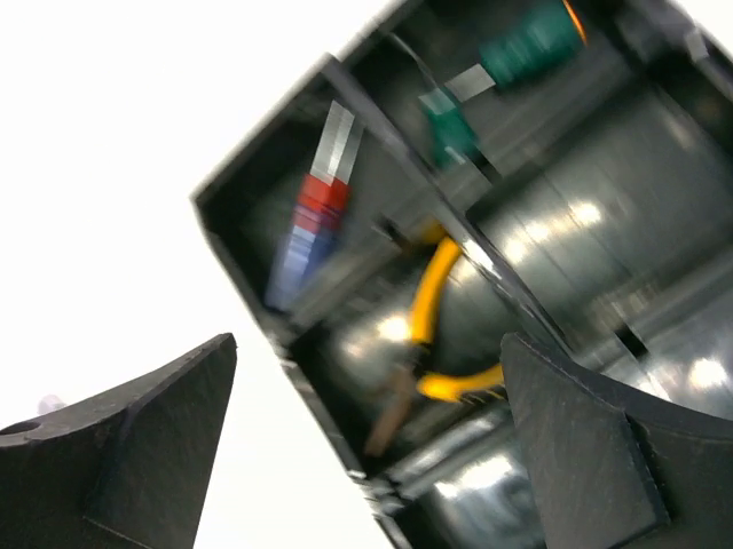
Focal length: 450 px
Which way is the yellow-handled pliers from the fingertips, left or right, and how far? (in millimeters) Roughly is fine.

62 mm to the right.

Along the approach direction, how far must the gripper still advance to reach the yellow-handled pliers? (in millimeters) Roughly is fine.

Roughly 40 mm.

